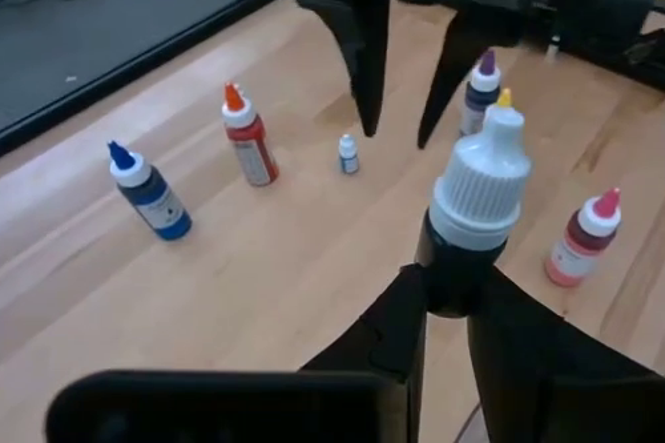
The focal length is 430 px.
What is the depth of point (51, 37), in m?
2.170
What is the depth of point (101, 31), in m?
2.198
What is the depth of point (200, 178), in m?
0.463
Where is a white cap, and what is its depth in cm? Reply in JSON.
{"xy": [474, 204], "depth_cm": 8.1}
